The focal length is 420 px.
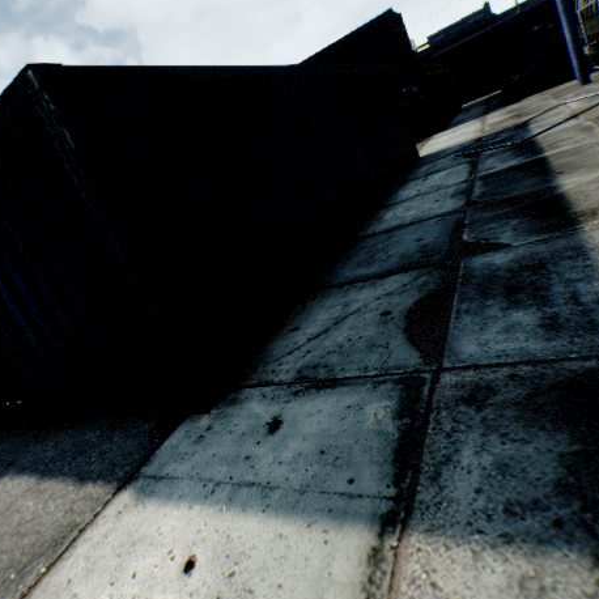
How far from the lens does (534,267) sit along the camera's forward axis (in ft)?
12.4

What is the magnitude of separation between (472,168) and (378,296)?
551 cm

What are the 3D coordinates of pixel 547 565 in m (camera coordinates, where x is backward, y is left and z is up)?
(-1.69, -0.86, -0.93)

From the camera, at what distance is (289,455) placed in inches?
107

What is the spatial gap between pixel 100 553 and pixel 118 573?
274 millimetres

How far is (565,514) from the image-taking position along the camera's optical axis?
183 cm

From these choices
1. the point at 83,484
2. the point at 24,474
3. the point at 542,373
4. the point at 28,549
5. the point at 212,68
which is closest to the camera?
the point at 542,373

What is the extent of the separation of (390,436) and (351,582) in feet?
2.78

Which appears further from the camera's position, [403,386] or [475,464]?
[403,386]

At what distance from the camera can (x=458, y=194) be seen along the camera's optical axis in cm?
710

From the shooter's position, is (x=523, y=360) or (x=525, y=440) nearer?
(x=525, y=440)

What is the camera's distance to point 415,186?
924 centimetres

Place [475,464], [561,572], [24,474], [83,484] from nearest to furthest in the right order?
[561,572] → [475,464] → [83,484] → [24,474]

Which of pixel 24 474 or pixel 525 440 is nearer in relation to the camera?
pixel 525 440

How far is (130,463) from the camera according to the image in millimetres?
3326

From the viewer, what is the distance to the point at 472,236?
5038 mm

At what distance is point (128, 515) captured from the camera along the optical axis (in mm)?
2753

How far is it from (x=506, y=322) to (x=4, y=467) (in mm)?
4846

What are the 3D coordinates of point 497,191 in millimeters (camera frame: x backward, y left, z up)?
(-6330, -2832, 1616)

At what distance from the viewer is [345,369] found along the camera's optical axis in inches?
134

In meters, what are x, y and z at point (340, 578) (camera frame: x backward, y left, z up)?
(-1.90, -0.16, -1.15)

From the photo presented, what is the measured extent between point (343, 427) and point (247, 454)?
670mm

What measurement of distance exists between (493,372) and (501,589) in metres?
1.31
